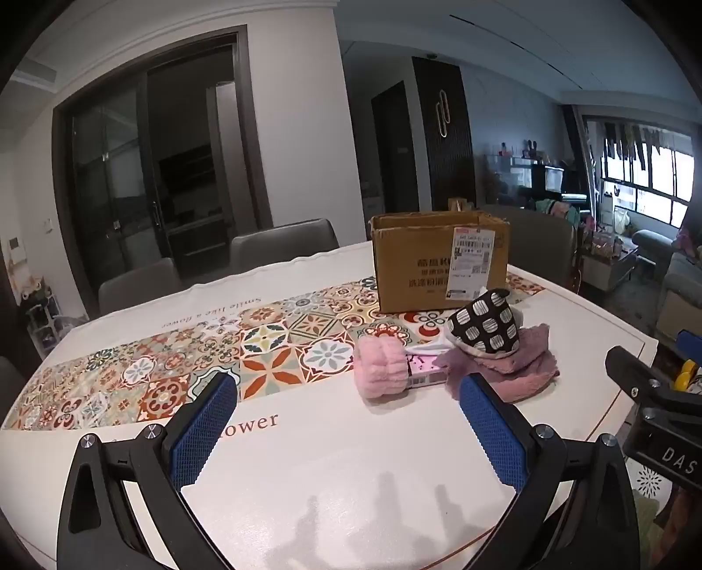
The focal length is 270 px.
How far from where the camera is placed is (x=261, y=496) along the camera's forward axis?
7.44 inches

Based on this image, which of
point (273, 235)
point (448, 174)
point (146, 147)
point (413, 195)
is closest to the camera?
point (273, 235)

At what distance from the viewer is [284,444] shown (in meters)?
0.246

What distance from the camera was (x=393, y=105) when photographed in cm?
261.3

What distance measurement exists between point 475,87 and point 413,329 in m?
3.391

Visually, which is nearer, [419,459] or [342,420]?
[419,459]

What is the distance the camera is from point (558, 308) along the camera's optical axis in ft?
1.261

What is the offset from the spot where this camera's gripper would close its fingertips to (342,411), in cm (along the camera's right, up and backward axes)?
(-0.5, -9.0, -15.0)

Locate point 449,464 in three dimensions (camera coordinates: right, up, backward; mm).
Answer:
(93, -151, -200)

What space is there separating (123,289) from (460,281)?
101.5 centimetres

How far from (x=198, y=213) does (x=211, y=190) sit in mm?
350

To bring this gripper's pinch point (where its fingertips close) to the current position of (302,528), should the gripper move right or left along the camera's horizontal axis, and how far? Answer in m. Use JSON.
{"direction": "left", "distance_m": 0.037}

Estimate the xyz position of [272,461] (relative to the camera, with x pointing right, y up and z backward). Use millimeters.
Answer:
(-75, -162, -226)

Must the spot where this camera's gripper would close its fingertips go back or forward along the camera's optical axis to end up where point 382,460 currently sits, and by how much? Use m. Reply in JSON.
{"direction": "forward", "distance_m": 0.088}

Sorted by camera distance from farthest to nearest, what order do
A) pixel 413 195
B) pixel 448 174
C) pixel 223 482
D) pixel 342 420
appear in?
pixel 413 195
pixel 448 174
pixel 342 420
pixel 223 482

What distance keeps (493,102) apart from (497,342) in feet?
11.747

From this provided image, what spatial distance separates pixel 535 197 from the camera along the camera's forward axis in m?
2.891

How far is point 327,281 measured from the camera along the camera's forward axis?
63.0cm

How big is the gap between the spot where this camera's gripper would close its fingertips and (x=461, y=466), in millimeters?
169

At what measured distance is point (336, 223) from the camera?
163.5 cm

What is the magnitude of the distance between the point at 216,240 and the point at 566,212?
3487 millimetres

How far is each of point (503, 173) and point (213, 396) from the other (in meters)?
3.561

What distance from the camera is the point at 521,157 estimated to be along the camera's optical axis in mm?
2666

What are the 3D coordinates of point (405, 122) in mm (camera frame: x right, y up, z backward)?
(659, 2001, -2558)

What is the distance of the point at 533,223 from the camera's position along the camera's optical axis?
1.873 ft

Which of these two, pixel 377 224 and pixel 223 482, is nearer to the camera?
pixel 223 482

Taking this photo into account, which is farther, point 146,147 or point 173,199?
point 173,199
